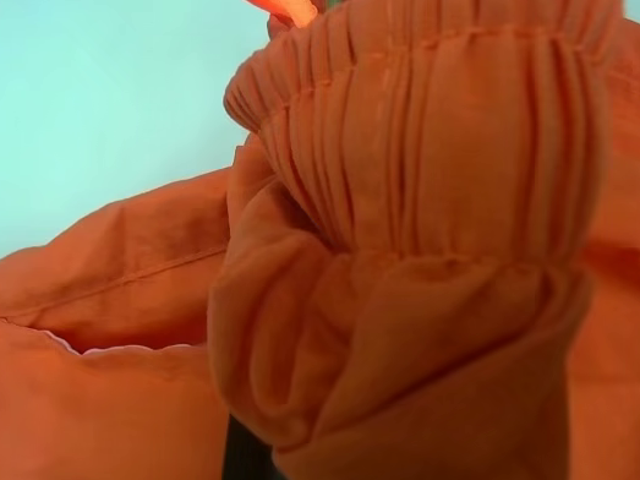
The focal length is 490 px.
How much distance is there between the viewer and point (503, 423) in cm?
6.8

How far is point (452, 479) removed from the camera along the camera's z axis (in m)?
0.07

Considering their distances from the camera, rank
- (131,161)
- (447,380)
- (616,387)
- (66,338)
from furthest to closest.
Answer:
(131,161), (66,338), (616,387), (447,380)

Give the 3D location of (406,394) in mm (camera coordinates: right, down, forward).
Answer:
(12, 22, 69)

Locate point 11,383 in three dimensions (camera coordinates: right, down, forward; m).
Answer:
(-0.085, 0.040, 0.129)

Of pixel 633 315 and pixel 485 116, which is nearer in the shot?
pixel 485 116

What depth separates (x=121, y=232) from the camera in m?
0.13

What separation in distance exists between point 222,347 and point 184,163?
174 mm

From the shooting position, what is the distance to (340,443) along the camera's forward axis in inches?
2.70

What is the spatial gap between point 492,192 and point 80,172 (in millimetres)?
224

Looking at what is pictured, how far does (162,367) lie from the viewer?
0.12 meters

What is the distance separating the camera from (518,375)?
6.9cm

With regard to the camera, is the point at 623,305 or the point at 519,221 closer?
the point at 519,221

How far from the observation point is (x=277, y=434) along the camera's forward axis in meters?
0.07

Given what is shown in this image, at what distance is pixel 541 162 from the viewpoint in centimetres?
7.1

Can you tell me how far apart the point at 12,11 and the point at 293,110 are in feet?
1.14

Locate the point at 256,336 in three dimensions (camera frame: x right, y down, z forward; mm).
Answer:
(-10, 14, 72)

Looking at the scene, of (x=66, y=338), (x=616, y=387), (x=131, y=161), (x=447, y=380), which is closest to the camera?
(x=447, y=380)

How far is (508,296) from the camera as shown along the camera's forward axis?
0.231 feet

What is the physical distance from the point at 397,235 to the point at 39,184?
0.751ft

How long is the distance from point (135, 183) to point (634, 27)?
201mm

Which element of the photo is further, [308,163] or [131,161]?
[131,161]

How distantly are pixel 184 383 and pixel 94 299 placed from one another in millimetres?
37
